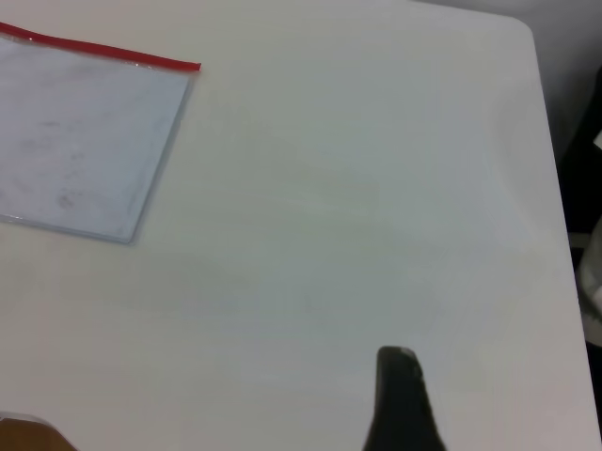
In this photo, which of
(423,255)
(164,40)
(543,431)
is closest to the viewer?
(543,431)

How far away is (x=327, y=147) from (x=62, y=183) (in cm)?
26.8

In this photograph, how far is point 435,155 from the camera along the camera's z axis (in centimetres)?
62.0

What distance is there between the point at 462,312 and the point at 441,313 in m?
0.020

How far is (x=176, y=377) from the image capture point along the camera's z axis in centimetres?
46.4

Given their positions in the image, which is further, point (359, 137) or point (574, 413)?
point (359, 137)

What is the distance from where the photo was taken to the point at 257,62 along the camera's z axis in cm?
66.9

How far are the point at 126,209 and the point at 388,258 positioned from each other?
252mm

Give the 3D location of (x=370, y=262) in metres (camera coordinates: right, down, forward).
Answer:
(0.070, 0.031, 0.540)

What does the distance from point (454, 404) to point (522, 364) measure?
2.97 inches

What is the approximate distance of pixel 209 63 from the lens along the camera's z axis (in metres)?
0.660

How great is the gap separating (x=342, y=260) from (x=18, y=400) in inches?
11.52

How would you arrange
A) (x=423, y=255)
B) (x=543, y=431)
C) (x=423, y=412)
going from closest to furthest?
(x=423, y=412)
(x=543, y=431)
(x=423, y=255)

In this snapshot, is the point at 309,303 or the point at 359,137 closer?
the point at 309,303

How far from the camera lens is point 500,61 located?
713 mm

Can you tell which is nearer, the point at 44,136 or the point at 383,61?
the point at 44,136

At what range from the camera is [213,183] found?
0.571 metres

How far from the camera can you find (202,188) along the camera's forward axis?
56.6cm

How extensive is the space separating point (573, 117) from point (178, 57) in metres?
0.672

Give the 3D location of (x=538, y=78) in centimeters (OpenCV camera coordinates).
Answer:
(29.5, -18.6, 70.4)

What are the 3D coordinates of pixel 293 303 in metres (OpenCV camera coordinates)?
(-0.002, 0.066, 0.509)

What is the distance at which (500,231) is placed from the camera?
1.885 ft

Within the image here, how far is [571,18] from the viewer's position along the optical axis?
806 mm
